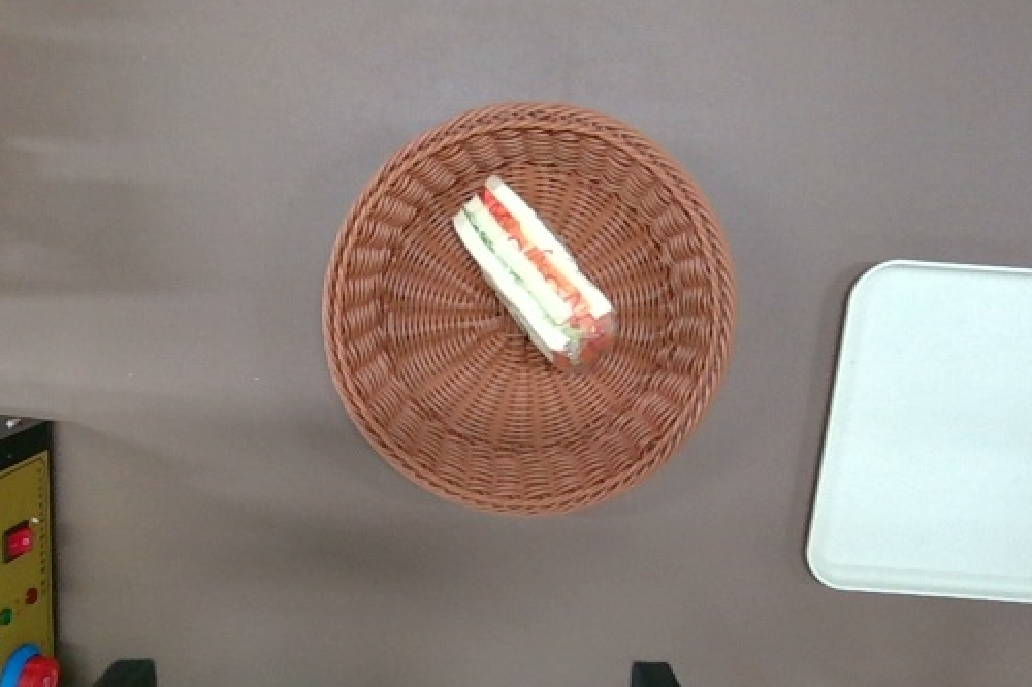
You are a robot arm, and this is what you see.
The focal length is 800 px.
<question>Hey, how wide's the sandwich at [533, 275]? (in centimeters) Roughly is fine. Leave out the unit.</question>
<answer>5</answer>
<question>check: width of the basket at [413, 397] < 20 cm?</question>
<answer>no</answer>
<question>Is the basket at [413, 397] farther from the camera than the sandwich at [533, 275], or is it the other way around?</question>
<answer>basket</answer>
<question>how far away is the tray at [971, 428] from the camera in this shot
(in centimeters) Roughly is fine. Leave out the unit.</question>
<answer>63</answer>
